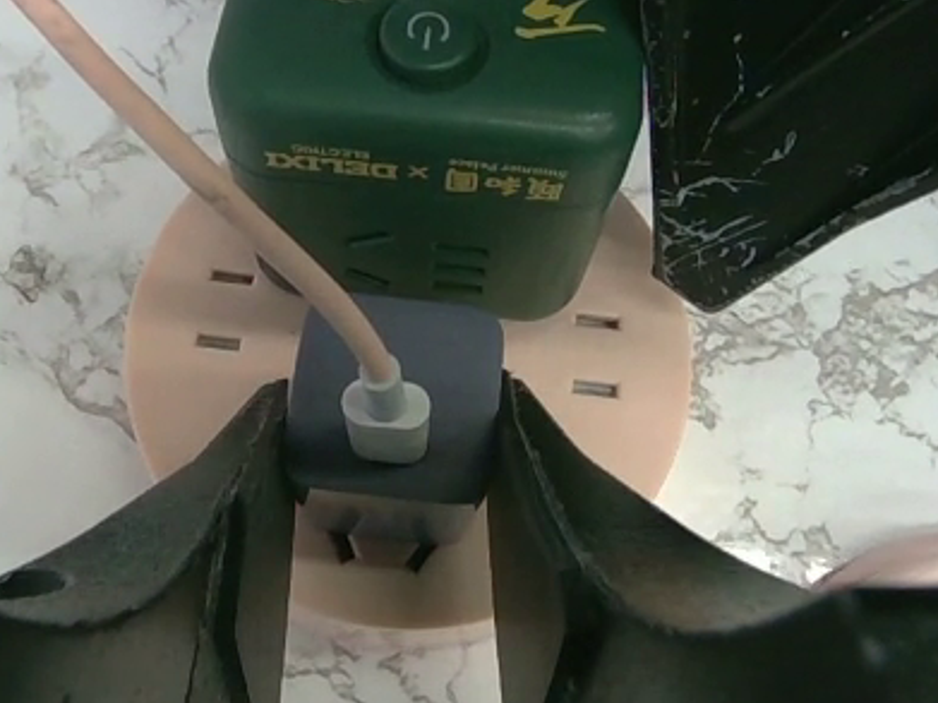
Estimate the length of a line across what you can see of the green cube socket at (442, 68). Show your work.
Real size ≈ 5.4 cm
Endpoints: (216, 47), (641, 87)
Apparent size = √((641 - 216)² + (87 - 47)²) = 427 px
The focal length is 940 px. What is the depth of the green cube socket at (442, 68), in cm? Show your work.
Distance = focal length × real size / apparent size = 940 × 5.4 / 427 = 11.9 cm
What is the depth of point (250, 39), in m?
0.12
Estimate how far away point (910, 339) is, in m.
0.20
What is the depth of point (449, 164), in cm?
12.0
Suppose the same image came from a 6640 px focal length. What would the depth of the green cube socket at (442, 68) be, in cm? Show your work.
Distance = focal length × real size / apparent size = 6640 × 5.4 / 427 = 84.0 cm
